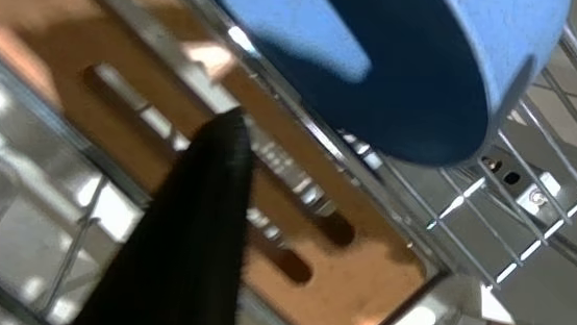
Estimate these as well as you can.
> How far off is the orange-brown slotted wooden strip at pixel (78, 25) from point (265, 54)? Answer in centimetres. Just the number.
4.7
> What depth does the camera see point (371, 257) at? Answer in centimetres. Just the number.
20.2
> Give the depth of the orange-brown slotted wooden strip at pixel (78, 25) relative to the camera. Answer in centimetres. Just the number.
17.8
